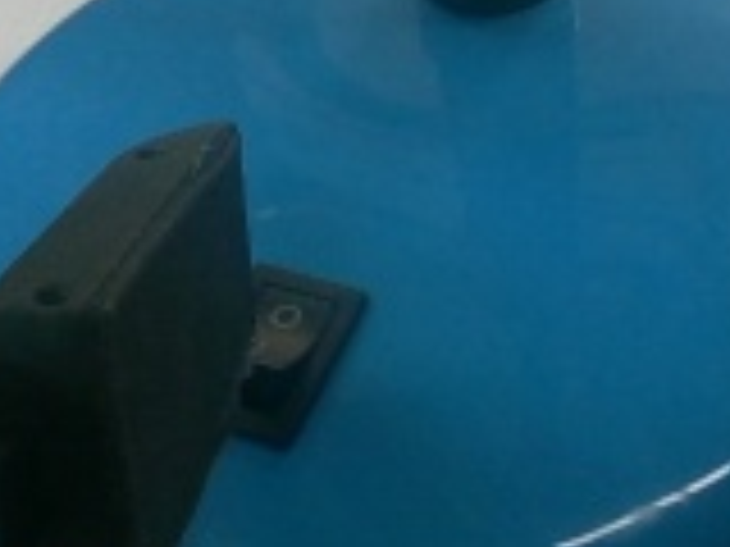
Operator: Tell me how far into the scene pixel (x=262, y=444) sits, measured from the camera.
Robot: 109mm from the camera.
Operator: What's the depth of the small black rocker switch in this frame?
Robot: Around 113mm.
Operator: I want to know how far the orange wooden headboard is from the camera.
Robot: The camera can't see the orange wooden headboard from here.
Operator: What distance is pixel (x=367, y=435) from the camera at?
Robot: Pixel (x=367, y=435) sits about 108mm away.
